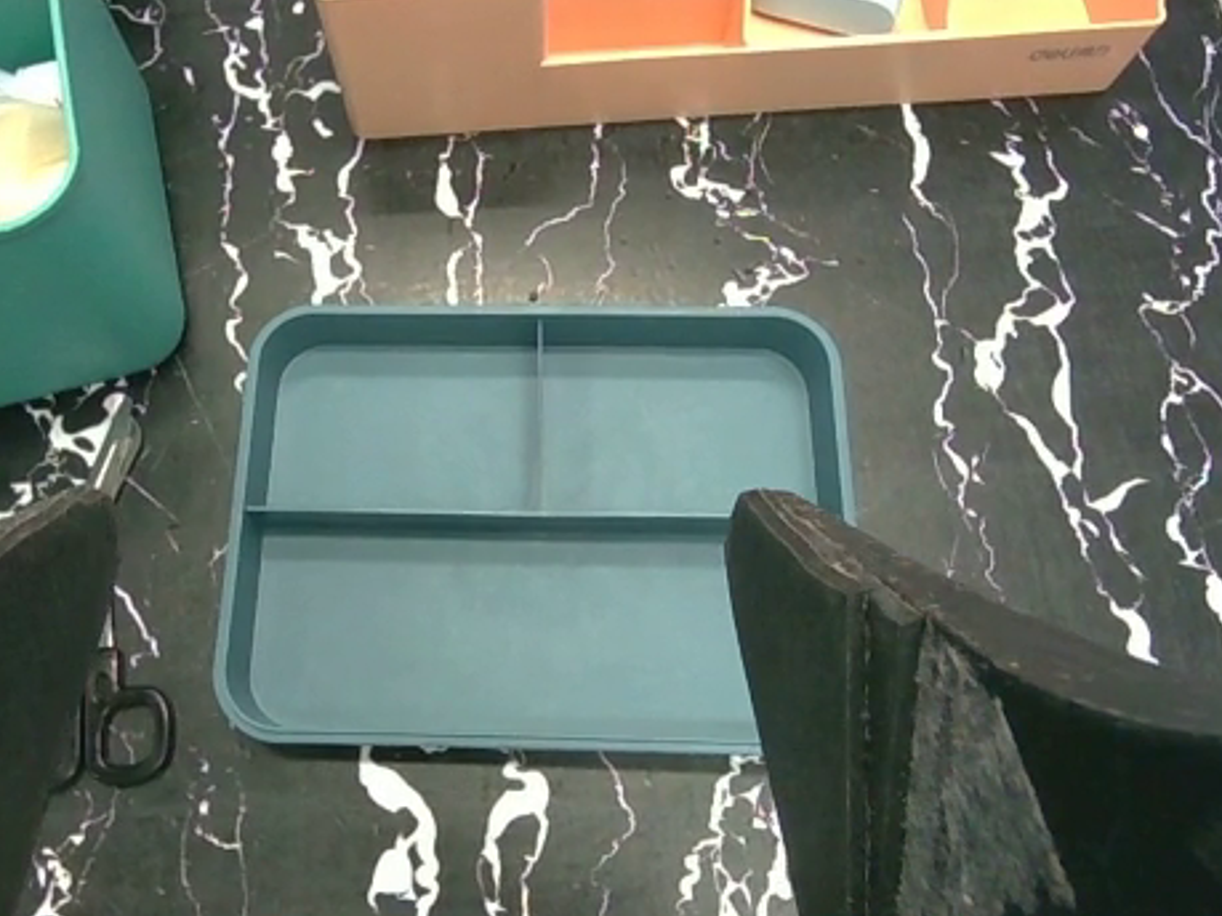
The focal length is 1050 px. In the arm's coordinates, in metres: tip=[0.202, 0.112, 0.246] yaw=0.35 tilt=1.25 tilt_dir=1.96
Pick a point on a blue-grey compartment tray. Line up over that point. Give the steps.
Blue-grey compartment tray: at (483, 507)
Spot straight below the gripper: (506, 678)
Error right in the picture ≈ -0.007 m
Error up in the picture ≈ 0.062 m
Picture right, in the arm's axes = (cos(yaw), sin(yaw)) = (cos(0.35), sin(0.35)) = (0.939, 0.343)
Picture up, in the arm's axes = (-sin(yaw), cos(yaw)) = (-0.343, 0.939)
Move = error right * picture right + error up * picture up = -0.007 * (0.939, 0.343) + 0.062 * (-0.343, 0.939) = (-0.028, 0.056) m
Target = tip + move = (0.202, 0.112) + (-0.028, 0.056) = (0.174, 0.168) m
Distance to move = sqrt((-0.028)^2 + 0.056^2) = 0.063 m
Lined up before moving (within 0.02 m)? 0.063 >= 0.02, so no
